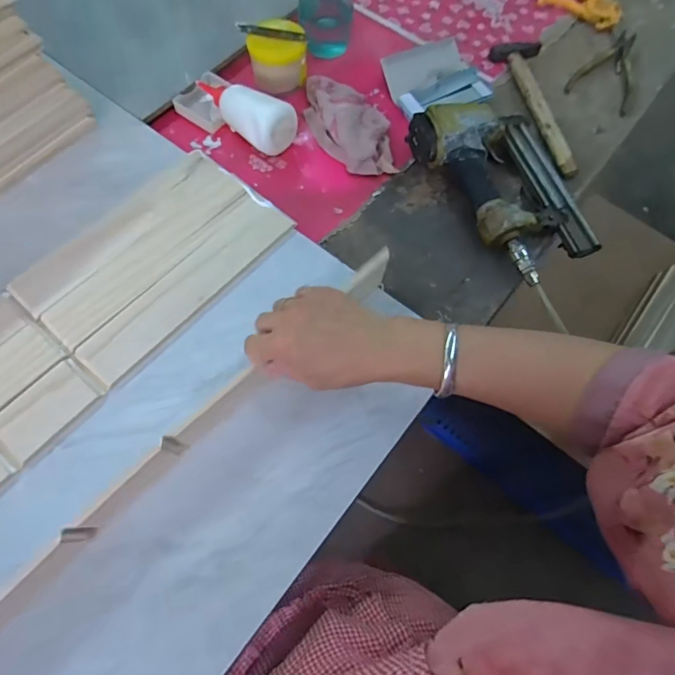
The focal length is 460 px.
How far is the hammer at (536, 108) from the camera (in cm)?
64.4
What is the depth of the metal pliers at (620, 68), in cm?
67.7
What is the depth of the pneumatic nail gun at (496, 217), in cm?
56.3
